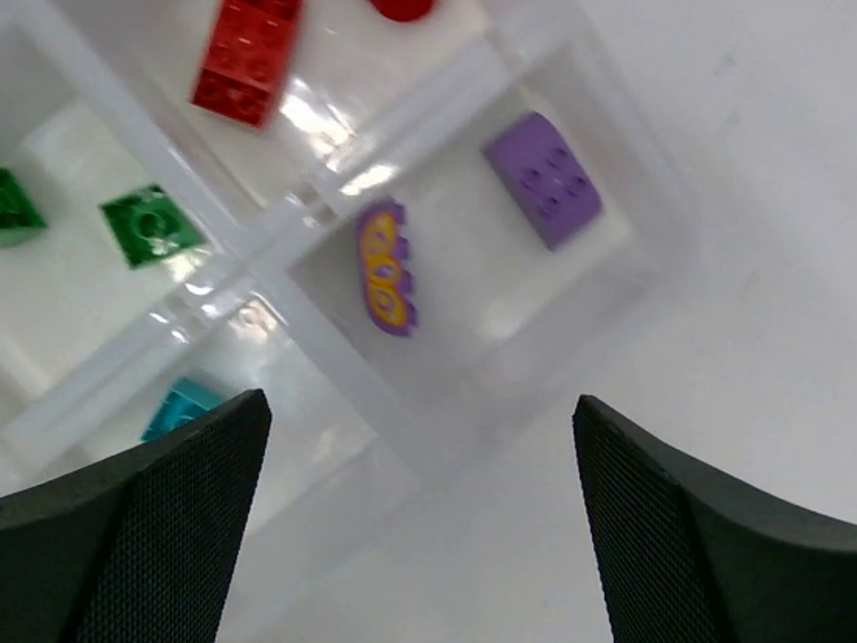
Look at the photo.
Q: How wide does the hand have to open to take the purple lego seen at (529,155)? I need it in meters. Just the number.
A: 0.033
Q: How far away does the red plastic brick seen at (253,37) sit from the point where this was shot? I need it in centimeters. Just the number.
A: 25.8
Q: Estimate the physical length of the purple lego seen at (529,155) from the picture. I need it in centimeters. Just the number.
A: 5.9
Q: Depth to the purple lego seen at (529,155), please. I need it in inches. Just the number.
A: 11.2
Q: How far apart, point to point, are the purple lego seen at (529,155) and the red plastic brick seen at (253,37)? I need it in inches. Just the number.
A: 5.2
